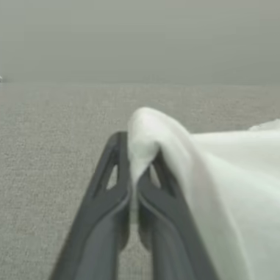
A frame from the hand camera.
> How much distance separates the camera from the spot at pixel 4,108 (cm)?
~38.8cm
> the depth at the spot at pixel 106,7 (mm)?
~625mm
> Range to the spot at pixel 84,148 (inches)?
~12.8in
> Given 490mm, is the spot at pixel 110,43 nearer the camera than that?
No
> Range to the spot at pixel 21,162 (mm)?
~308mm
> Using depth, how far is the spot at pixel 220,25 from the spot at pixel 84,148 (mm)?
~430mm
